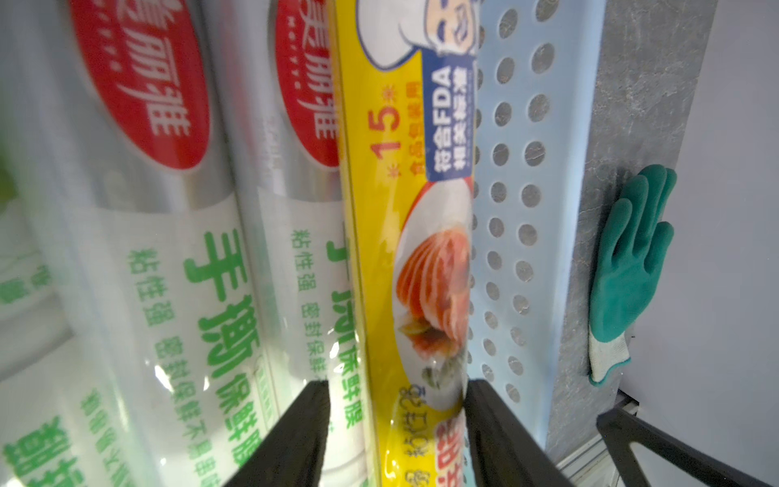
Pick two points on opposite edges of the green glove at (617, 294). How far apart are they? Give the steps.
Real size ≈ 22.8 cm
Edges: (590, 381), (659, 165)
Size in pixels = √((659 − 590)² + (381 − 165)²) = 227 px
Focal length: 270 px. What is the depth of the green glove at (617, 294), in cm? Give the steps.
Depth = focal length × real size ÷ size in pixels = 270 × 22.8 ÷ 227 = 27.1 cm
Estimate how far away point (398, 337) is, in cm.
7.5
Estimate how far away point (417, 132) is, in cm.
6.4
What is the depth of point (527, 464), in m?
0.06
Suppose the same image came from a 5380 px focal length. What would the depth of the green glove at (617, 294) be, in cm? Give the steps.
Depth = focal length × real size ÷ size in pixels = 5380 × 22.8 ÷ 227 = 540.4 cm
